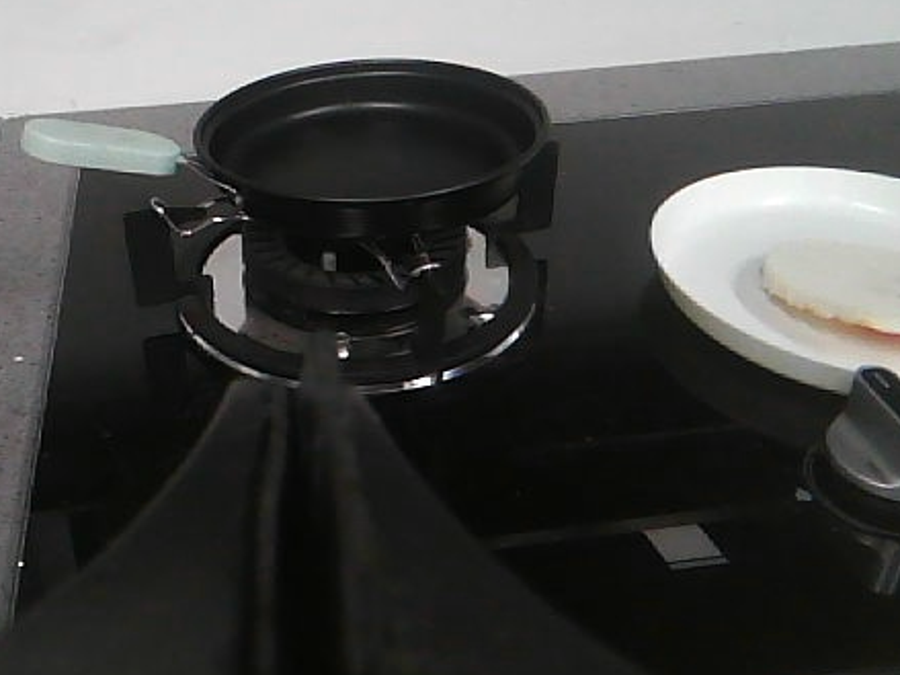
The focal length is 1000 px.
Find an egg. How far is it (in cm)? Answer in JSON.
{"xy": [880, 290], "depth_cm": 45.8}
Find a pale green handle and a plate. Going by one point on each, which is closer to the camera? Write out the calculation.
Pale green handle: pixel (64, 142), depth ≈ 39.8 cm
Plate: pixel (716, 228), depth ≈ 52.3 cm
Comparison: 39.8 < 52.3
Closer to the camera: pale green handle
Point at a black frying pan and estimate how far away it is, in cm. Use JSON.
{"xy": [374, 146], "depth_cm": 51.4}
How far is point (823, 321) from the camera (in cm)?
45.0
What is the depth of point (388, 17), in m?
0.73
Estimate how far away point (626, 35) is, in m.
0.77
